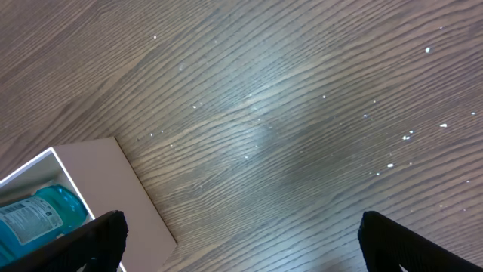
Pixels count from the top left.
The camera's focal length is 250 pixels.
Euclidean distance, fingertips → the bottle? 36.0 cm.
